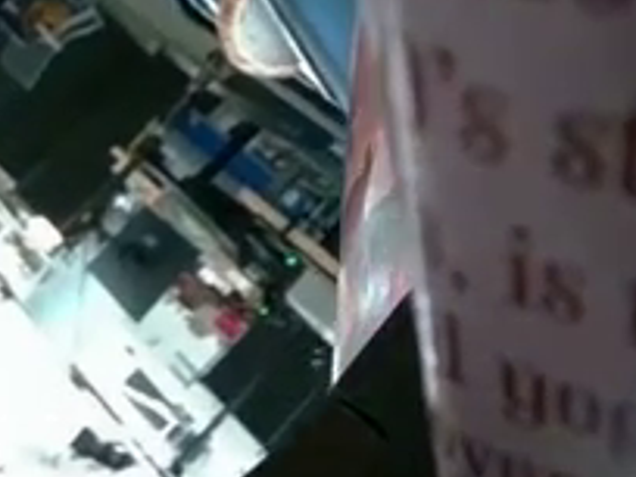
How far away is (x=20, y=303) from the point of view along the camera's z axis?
5.113 metres

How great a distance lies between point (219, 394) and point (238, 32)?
4155mm

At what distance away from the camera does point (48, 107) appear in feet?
17.952

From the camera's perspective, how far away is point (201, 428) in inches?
184.51

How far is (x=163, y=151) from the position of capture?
17.007 ft

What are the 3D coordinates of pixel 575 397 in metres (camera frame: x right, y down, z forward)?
(0.016, 0.010, 0.063)

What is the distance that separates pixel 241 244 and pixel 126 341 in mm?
731

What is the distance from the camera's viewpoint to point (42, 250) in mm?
5245

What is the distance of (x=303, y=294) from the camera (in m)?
4.318

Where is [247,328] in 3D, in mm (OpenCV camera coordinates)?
(-304, 396, 4650)

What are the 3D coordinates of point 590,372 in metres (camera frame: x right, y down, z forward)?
(0.017, 0.008, 0.061)

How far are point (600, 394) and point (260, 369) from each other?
4.574 meters

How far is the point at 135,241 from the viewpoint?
196.41 inches

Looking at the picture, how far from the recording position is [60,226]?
17.268 feet

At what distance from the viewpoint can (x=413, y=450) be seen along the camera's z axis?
6.8 cm

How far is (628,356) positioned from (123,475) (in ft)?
16.657
